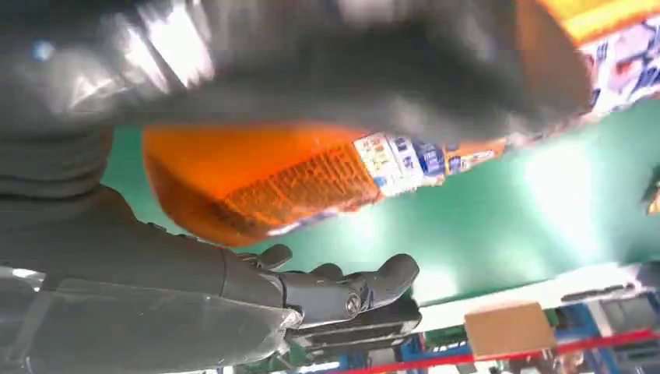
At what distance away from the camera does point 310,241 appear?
363 millimetres

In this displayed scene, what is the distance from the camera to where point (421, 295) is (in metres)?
0.66

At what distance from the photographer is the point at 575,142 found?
9.95 inches
